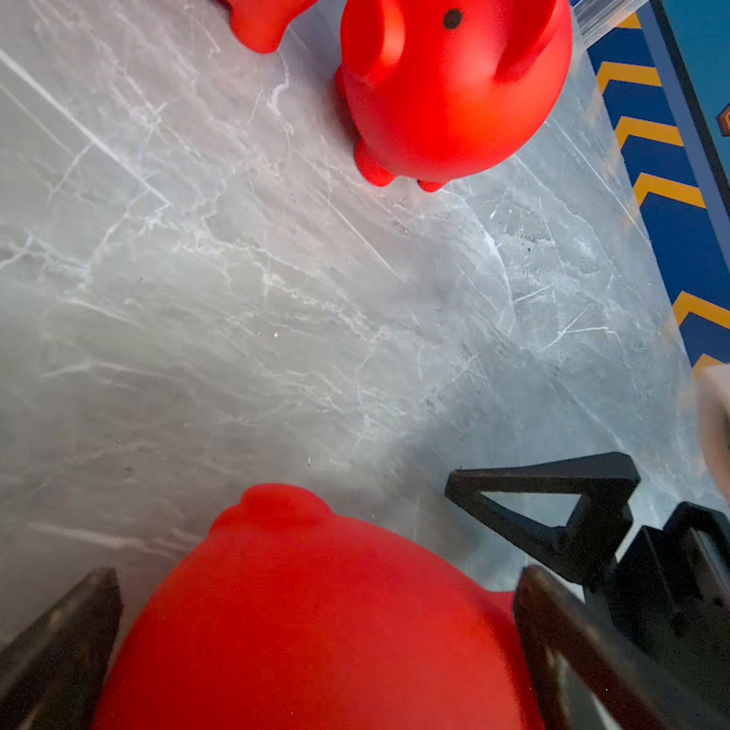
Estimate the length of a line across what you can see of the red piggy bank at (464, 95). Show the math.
Real span ≈ 10.2 cm
Opposite edges: (344, 95), (558, 95)
Span in the image = 558 - 344 = 214 px
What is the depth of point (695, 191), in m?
0.534
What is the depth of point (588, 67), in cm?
53.9
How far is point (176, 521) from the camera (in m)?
0.140
